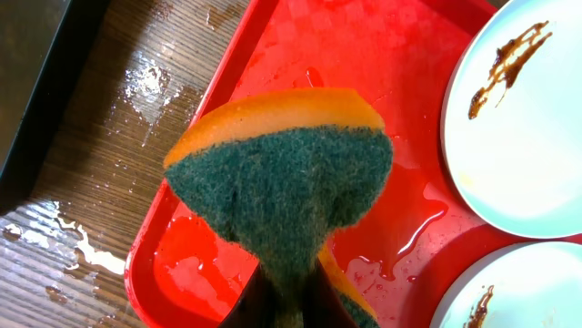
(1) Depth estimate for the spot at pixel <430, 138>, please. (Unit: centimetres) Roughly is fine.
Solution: approx. 22 cm
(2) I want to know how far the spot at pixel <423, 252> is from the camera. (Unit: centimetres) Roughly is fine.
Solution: approx. 23 cm
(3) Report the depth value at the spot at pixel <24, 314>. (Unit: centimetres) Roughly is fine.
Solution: approx. 20 cm
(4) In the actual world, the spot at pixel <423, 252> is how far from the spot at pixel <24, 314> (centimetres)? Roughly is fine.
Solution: approx. 29 cm
